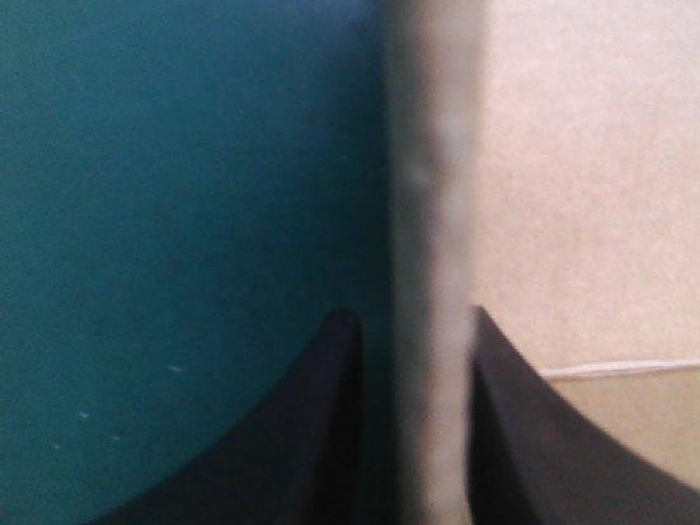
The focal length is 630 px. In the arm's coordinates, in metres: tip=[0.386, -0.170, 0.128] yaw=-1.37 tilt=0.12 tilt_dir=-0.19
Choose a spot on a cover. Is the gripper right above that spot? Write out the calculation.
Cover: at (179, 169)
Going straight down, the gripper lands at: (398, 265)
Gap right in the image ~ -0.055 m
Gap up in the image ~ 0.026 m
Image right, in the arm's axes = (cos(yaw), sin(yaw)) = (cos(-1.37), sin(-1.37)) = (0.199, -0.980)
Image up, in the arm's axes = (-sin(yaw), cos(yaw)) = (0.980, 0.199)
Move = gap right * image right + gap up * image up = -0.055 * (0.199, -0.980) + 0.026 * (0.980, 0.199) = (0.015, 0.059) m
Target = tip + move = (0.386, -0.170) + (0.015, 0.059) = (0.401, -0.111) m
Length of the move = sqrt(0.015**2 + 0.059**2) = 0.061 m
Lined up (within 0.02 m)? 0.061 >= 0.02, so no
